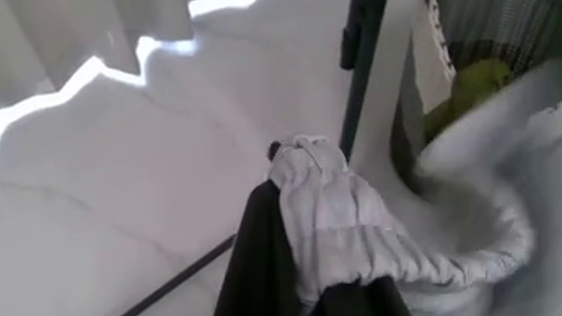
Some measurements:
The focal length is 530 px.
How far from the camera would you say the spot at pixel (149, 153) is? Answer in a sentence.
I'd estimate 123.2 centimeters.
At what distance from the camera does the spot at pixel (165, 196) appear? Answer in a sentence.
I'd estimate 117.1 centimeters.
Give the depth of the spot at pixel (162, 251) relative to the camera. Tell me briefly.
Around 109.6 centimeters.
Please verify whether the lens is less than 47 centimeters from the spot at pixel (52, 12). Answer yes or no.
No
